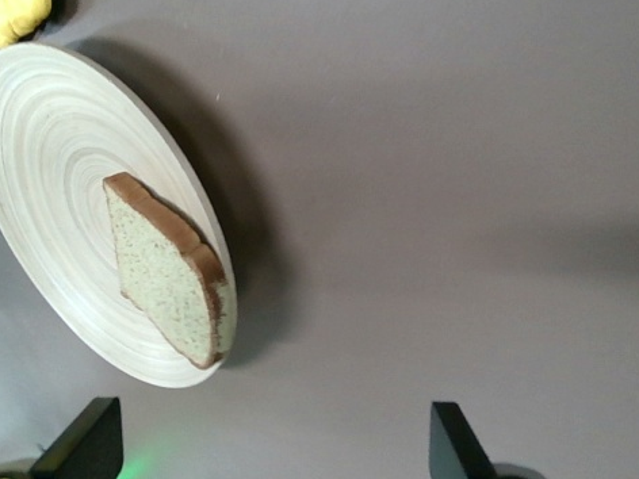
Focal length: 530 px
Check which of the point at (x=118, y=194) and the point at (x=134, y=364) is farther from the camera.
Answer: point at (x=134, y=364)
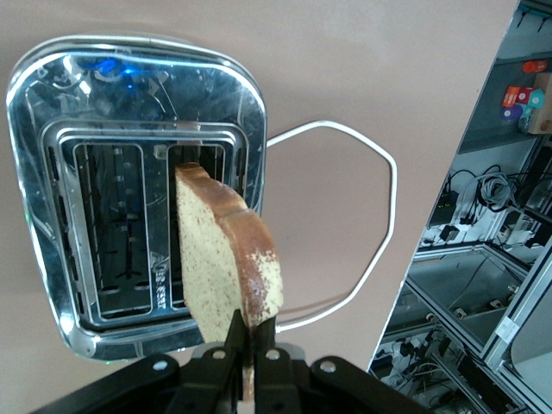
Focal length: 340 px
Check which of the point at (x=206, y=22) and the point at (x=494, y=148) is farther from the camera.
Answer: point at (x=494, y=148)
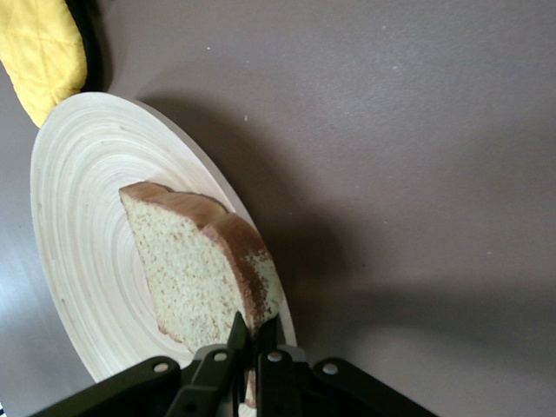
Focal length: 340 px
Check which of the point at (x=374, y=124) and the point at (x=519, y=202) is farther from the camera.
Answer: point at (x=374, y=124)
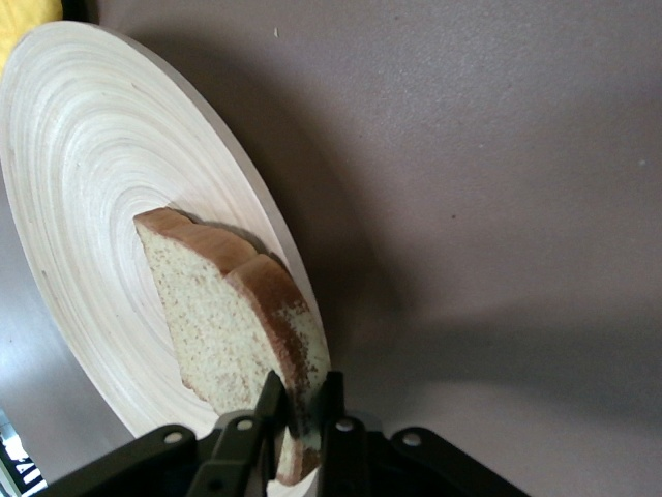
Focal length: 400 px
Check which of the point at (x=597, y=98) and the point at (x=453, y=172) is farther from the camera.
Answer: point at (x=453, y=172)
